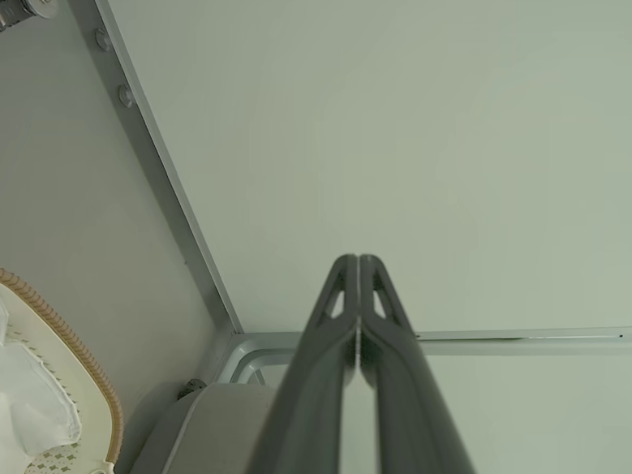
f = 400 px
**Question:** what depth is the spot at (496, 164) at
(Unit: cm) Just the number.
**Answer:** 61.3

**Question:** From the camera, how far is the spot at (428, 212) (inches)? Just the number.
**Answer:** 27.1

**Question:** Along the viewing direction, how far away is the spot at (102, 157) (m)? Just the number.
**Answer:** 0.670

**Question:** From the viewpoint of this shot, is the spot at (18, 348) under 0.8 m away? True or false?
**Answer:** True

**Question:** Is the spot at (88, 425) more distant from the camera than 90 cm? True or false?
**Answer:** False

